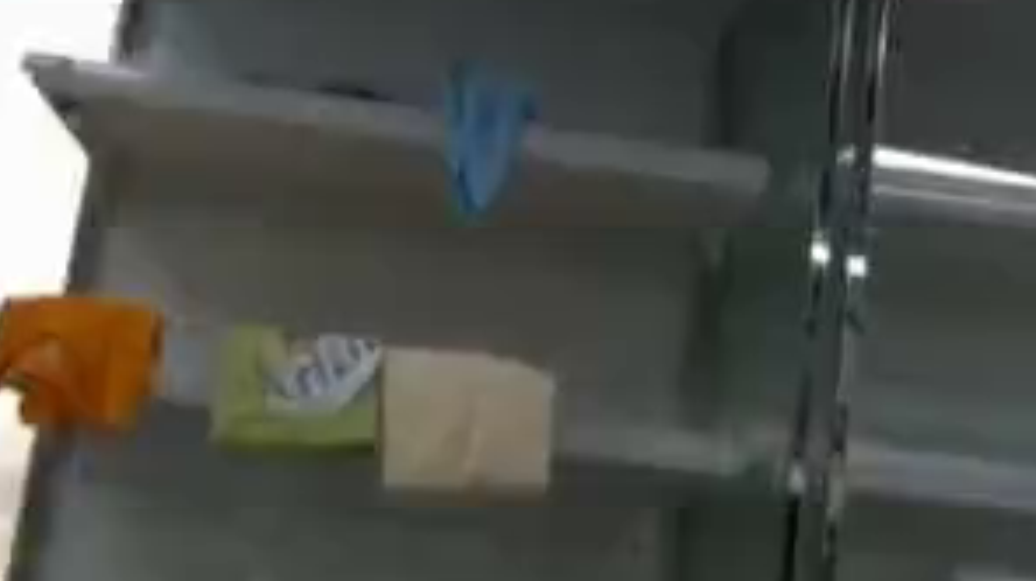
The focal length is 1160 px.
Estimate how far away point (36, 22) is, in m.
1.404
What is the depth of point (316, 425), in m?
1.279
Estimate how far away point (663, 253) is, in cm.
169.4
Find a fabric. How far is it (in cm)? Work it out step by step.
Pixel: (295, 386)
Edge pixels: (217, 384), (374, 393)
Span in the image = sqrt((374 - 217)^2 + (393 - 384)^2) = 157 px
True span: about 17.5 cm
Distance from the camera = focal length * true span / span in the image = 1160 * 17.5 / 157 = 129.3 cm
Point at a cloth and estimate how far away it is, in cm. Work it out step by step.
Pixel: (467, 442)
Edge pixels: (384, 418), (552, 427)
Span in the image = sqrt((552 - 384)^2 + (427 - 418)^2) = 168 px
True span: about 18.8 cm
Distance from the camera = focal length * true span / span in the image = 1160 * 18.8 / 168 = 129.8 cm
